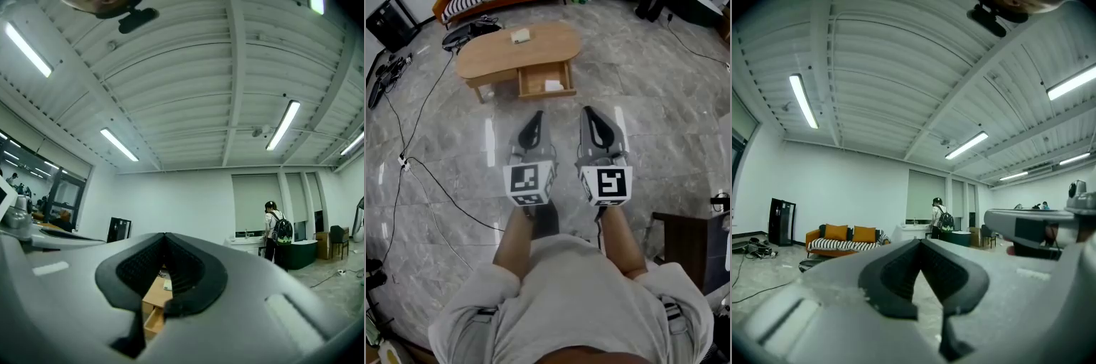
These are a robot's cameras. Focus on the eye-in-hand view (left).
| farther one between the point at [128, 124] and the point at [247, 92] | the point at [128, 124] |
| the point at [171, 192] observed depth | 3.2 m |
| measured distance the point at [128, 124] to the point at [146, 138] | 0.6 m |
| the point at [178, 225] vs the point at [146, 138] nearer | the point at [146, 138] |
| sensor-to-point at [151, 147] distance | 2.7 m |
| distance from camera to the point at [116, 186] | 3.7 m |
| the point at [171, 192] to the point at [178, 225] dist | 1.0 m |
